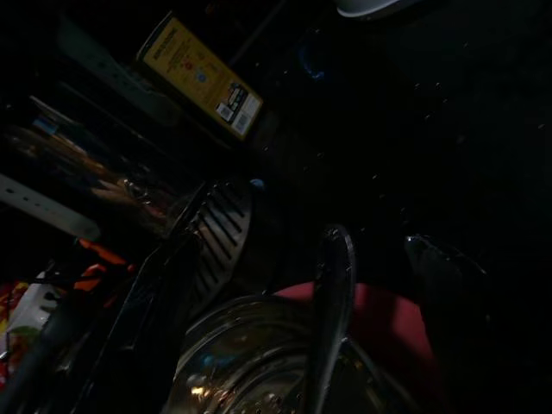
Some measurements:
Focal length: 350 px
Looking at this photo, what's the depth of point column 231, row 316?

About 0.165 m.

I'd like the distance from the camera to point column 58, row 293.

It's about 0.449 m away.

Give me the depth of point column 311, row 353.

0.094 m.

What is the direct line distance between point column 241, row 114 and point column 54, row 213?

Close to 0.222 m.

